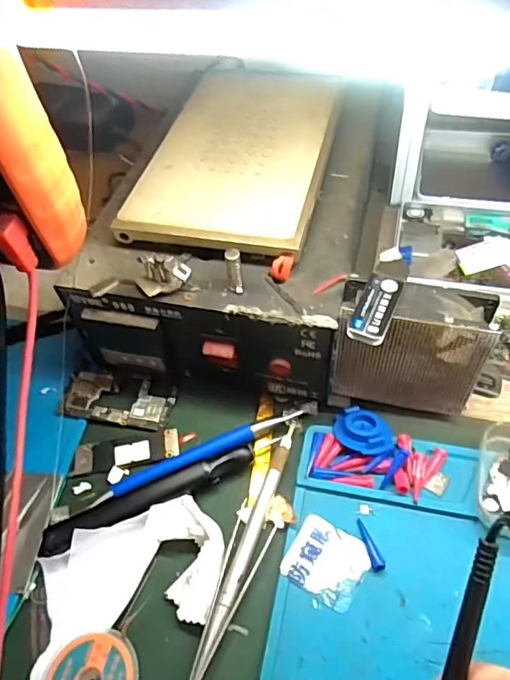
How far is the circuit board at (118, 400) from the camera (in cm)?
34.7
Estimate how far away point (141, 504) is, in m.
0.292
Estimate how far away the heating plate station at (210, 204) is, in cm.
36.7
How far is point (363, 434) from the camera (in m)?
0.309
